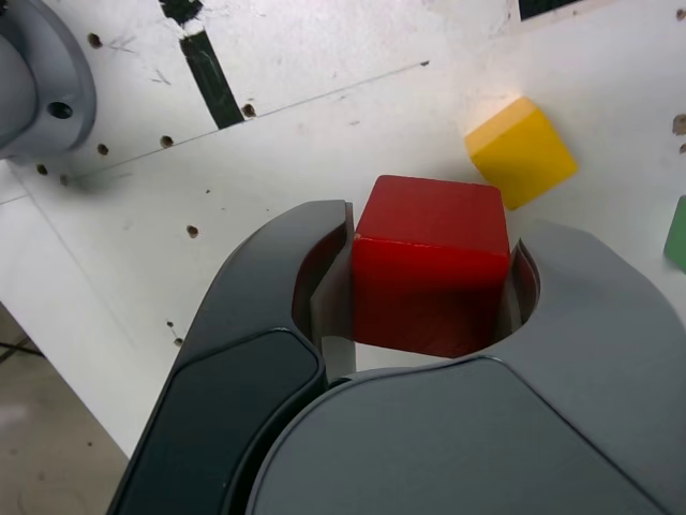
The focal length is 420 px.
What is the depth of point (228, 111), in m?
0.26
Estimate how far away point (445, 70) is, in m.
0.23
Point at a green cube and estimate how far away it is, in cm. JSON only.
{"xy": [675, 247], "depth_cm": 25.3}
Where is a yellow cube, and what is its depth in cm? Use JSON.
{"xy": [518, 150], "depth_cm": 21.4}
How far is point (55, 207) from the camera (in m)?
0.32
